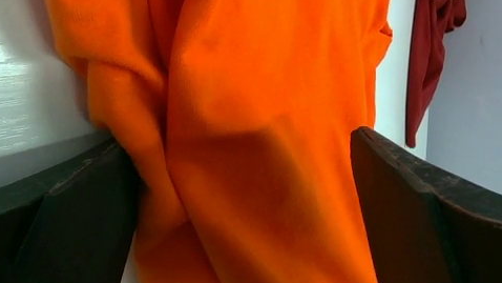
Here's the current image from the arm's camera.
How far ahead of the fingertips, along the approach axis, is the orange cloth located at (220, 21) in mm? Answer in JSON.
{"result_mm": 11}
lateral offset of the orange cloth located at (220, 21) from the gripper fingers in mm? Answer in JSON. Count right as positive.
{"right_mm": -6}
